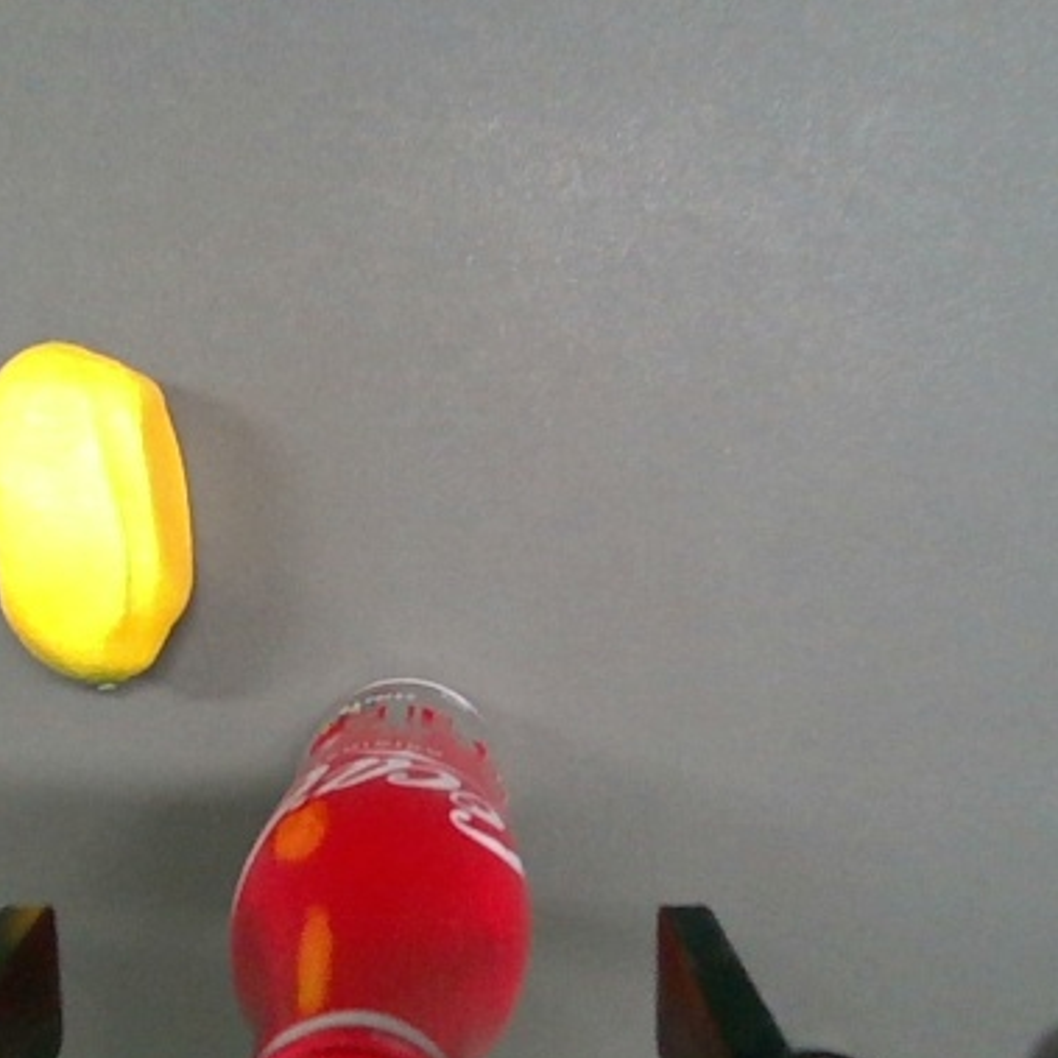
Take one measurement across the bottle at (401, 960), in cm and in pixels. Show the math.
Actual span: about 4.2 cm
Opposite edges: (233, 950), (523, 968)
Span in the image = sqrt((523 - 233)^2 + (968 - 950)^2) = 291 px
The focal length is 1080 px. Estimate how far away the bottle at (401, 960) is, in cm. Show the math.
Depth = focal length * actual span / span in the image = 1080 * 4.2 / 291 = 15.6 cm
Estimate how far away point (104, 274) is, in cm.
27.8
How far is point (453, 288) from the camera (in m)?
0.279
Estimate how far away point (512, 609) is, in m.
0.285
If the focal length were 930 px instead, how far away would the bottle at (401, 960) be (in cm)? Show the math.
Depth = focal length * actual span / span in the image = 930 * 4.2 / 291 = 13.4 cm
